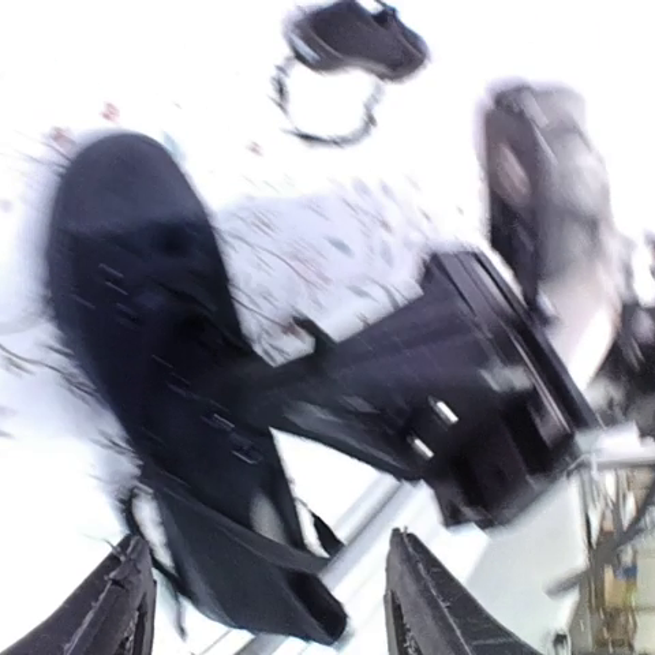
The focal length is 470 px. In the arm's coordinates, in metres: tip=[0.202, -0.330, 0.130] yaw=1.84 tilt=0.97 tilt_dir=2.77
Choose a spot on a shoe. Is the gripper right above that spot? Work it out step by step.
Shoe: pixel (337, 37)
Where the gripper would land: (84, 497)
Error right in the picture ≈ 0.144 m
Error up in the picture ≈ 0.342 m
Picture right, in the arm's axes = (cos(yaw), sin(yaw)) = (cos(1.84), sin(1.84)) = (-0.266, 0.964)
Picture up, in the arm's axes = (-sin(yaw), cos(yaw)) = (-0.964, -0.266)
Move = error right × picture right + error up × picture up = 0.144 × (-0.266, 0.964) + 0.342 × (-0.964, -0.266) = (-0.368, 0.048) m
Target = tip + move = (0.202, -0.330) + (-0.368, 0.048) = (-0.166, -0.282) m
Length of the move = √((-0.368)² + 0.048²) = 0.371 m
Lined up (within 0.02 m)? 0.371 ≥ 0.02, so no
